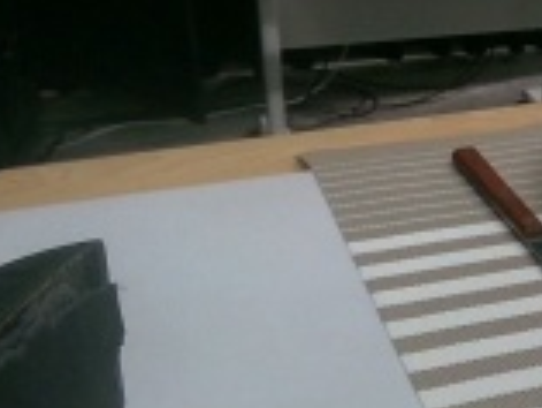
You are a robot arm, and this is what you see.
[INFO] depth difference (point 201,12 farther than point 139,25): 0.34 meters.
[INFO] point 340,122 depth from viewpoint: 1.99 meters.
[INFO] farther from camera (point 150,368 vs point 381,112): Point 381,112.
